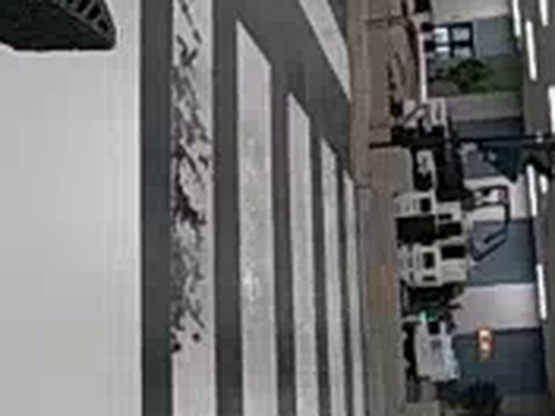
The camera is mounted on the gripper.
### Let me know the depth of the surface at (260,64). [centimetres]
roughly 381.2 centimetres

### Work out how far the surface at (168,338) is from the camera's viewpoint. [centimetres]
roughly 243.9 centimetres

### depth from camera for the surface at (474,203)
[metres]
roughly 11.062 metres

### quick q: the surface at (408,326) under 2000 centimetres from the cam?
yes

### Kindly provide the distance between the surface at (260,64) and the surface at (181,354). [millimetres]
roughly 1856 millimetres

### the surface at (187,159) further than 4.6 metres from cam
no

